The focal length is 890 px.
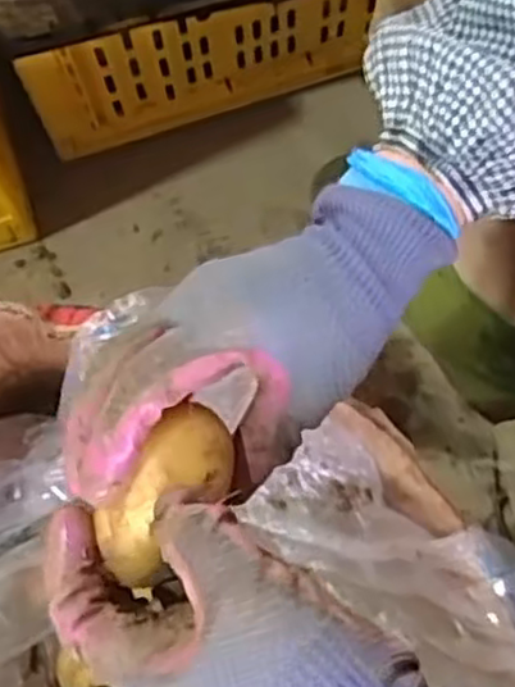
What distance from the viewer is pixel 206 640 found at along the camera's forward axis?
0.956 feet

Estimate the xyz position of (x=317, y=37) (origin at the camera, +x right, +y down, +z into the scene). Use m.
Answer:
(0.052, -0.264, 0.759)

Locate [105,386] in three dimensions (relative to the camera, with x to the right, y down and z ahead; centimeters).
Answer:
(-5.6, 1.6, 32.8)

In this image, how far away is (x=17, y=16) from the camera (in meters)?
0.591

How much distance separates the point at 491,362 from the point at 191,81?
0.346m

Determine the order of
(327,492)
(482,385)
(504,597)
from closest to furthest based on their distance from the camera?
(504,597) < (327,492) < (482,385)

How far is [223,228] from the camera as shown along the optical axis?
2.514 ft

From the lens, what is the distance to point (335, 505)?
48.1cm

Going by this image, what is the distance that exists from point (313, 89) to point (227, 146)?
9.4 centimetres

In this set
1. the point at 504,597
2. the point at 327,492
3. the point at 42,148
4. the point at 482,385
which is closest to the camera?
the point at 504,597

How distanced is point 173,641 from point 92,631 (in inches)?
1.24

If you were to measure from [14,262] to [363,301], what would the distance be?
484 mm

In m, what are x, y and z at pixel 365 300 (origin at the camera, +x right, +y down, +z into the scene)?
(0.042, -0.017, 0.345)

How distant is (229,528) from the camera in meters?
0.298

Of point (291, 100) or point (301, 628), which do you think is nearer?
point (301, 628)

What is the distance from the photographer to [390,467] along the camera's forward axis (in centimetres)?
46.0

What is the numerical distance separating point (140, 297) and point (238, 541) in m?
0.188

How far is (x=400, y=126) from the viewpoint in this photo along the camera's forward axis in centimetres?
35.8

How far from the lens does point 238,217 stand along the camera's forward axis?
30.29 inches

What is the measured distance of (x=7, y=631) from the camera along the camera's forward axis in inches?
21.78

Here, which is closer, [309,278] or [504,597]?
[309,278]

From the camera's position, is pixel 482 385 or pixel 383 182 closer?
pixel 383 182

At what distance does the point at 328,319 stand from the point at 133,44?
427 mm
